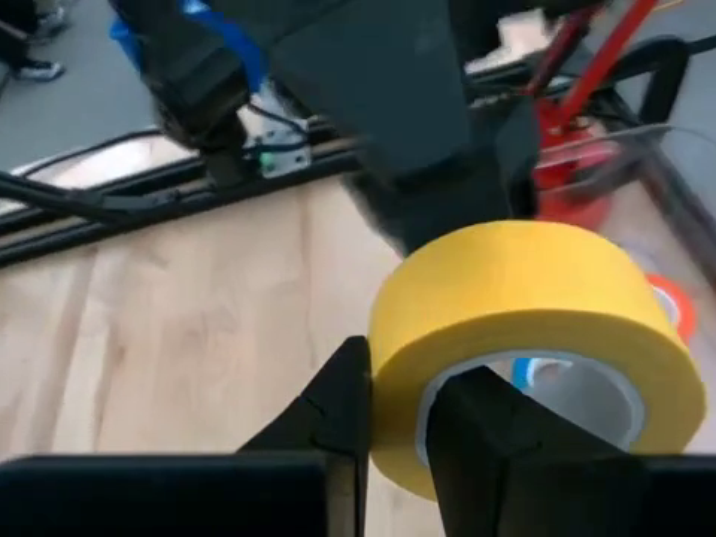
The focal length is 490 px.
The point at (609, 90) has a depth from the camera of 43.4 cm.
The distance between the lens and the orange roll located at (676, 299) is 33.4 cm.
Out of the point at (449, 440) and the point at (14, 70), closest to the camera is the point at (449, 440).
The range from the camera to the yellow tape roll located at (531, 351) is 8.0 cm.
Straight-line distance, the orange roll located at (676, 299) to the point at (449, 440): 32.6 cm.
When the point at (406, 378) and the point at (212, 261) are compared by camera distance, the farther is the point at (212, 261).
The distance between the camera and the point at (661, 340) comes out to 7.7 cm.
